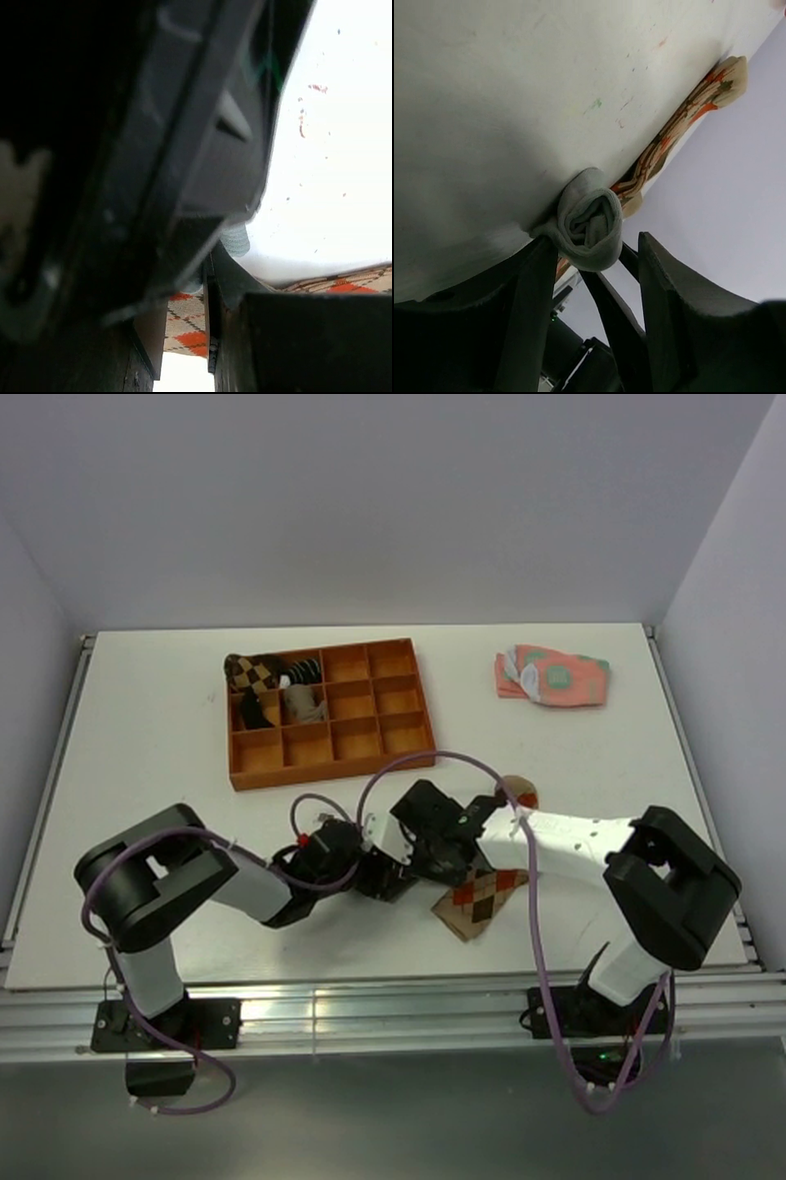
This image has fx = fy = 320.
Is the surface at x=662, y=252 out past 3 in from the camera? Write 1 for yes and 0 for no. 1
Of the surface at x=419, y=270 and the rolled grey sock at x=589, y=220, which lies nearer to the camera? the surface at x=419, y=270
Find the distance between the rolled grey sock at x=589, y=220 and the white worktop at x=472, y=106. approximately 3.5 in
